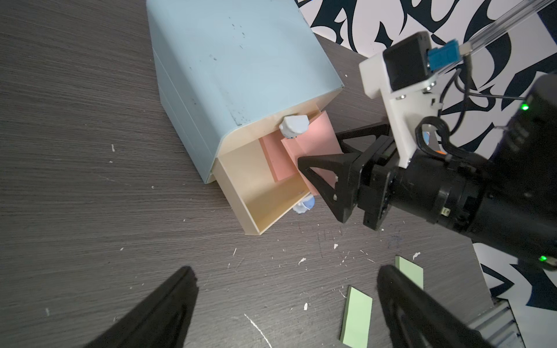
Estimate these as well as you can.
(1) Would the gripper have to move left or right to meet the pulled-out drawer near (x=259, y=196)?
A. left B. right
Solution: A
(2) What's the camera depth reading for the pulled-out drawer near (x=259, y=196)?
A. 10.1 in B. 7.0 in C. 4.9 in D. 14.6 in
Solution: A
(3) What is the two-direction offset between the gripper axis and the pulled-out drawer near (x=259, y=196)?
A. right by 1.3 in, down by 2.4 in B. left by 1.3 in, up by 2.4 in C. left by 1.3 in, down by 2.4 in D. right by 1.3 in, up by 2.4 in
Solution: C
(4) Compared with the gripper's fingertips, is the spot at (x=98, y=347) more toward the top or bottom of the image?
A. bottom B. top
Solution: A
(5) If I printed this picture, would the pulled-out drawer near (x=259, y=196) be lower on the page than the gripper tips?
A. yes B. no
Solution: B
